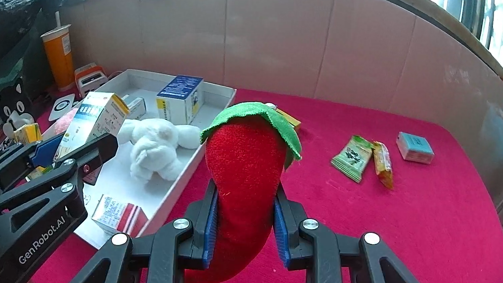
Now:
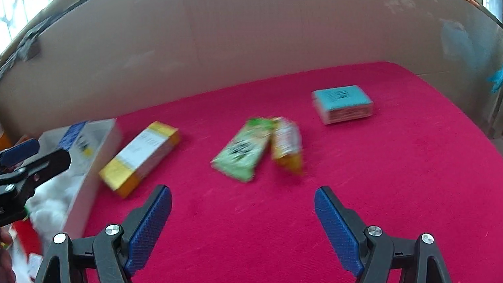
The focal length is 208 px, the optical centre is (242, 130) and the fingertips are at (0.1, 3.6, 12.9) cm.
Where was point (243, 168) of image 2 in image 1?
[356, 171]
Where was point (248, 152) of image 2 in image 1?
[358, 160]
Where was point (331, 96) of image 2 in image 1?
[411, 139]
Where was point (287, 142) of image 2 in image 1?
[387, 162]
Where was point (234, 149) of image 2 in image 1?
[349, 154]
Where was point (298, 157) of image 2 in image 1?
[391, 175]
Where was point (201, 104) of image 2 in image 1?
[311, 108]
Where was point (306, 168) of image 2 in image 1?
[392, 185]
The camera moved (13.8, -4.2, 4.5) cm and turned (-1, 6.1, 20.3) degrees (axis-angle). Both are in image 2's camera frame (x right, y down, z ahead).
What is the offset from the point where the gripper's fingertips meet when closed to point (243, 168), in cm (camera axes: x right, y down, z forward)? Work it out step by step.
In image 1: (356, 171)
Lens distortion: too large to triangulate
Estimated depth ≈ 22.2 cm
Right of the camera = (x - centre x) * depth / focal length = (243 - 242) * 22.2 / 208 = 0.1 cm
Down from the camera = (y - centre y) * depth / focal length = (168 - 130) * 22.2 / 208 = 4.1 cm
Offset = (right, down, depth) - fingertips = (0.1, 4.1, 22.2) - (0.1, 3.6, 12.9) = (0.0, 0.5, 9.3) cm
Would closing now pinch that exact spot? no
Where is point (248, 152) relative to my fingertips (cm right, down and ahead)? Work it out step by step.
In image 1: (358, 160)
Lens distortion: too large to triangulate
Estimated depth ≈ 23.8 cm
Right of the camera = (x - centre x) * depth / focal length = (248 - 242) * 23.8 / 208 = 0.7 cm
Down from the camera = (y - centre y) * depth / focal length = (152 - 130) * 23.8 / 208 = 2.5 cm
Offset = (right, down, depth) - fingertips = (0.7, 2.5, 23.8) - (0.1, 3.6, 12.9) = (0.6, -1.1, 10.9) cm
Would closing now pinch that exact spot? no
